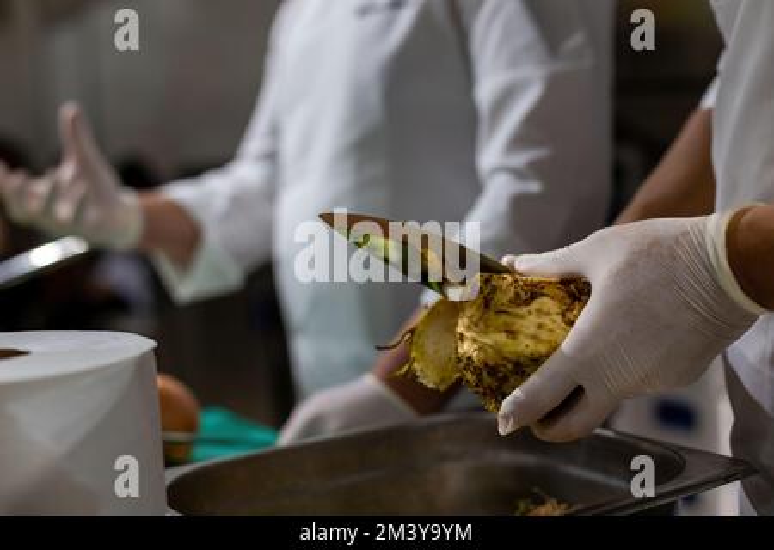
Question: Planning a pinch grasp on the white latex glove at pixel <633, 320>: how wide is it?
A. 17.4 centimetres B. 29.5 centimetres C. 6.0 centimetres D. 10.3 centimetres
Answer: D. 10.3 centimetres

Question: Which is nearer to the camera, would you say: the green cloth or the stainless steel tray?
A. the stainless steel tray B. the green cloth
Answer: A. the stainless steel tray

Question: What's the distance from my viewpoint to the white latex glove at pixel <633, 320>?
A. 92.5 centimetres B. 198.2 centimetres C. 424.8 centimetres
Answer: A. 92.5 centimetres

